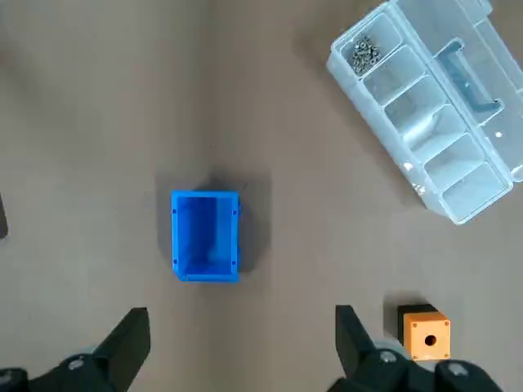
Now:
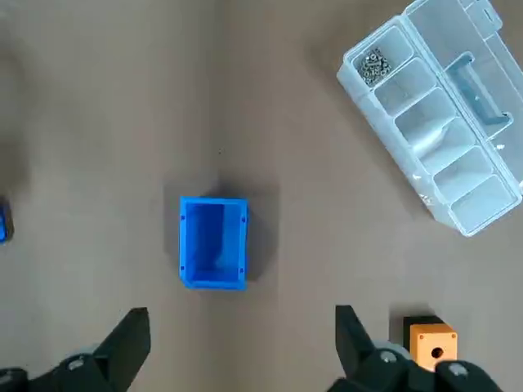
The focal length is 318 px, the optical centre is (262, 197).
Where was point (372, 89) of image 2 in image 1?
[361, 78]
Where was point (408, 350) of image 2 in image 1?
[402, 341]
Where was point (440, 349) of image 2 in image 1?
[433, 337]
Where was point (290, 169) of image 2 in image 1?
[281, 160]
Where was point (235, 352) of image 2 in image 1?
[231, 344]
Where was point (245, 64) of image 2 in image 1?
[233, 55]
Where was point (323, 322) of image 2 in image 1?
[317, 312]
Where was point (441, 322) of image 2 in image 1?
[434, 310]
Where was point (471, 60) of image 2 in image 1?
[460, 46]
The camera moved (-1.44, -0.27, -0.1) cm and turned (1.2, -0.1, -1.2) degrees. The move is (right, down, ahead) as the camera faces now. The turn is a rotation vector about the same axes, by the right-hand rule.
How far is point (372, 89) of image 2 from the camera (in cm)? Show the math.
Same point in image 1: (361, 78)
Lens distortion: small
Without the rotation = (361, 78) rotated by (-1.2, 0.1, 1.2) degrees = (363, 88)
Parallax in x = 363 - 372 = -9 px, too small to triangulate
Depth ≈ 48.9 cm
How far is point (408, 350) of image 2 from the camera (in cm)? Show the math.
Same point in image 1: (402, 341)
Lens distortion: small
Without the rotation = (402, 341) rotated by (-1.2, 0.1, 1.2) degrees = (401, 352)
Parallax in x = 401 - 408 = -7 px, too small to triangulate
Depth ≈ 61.4 cm
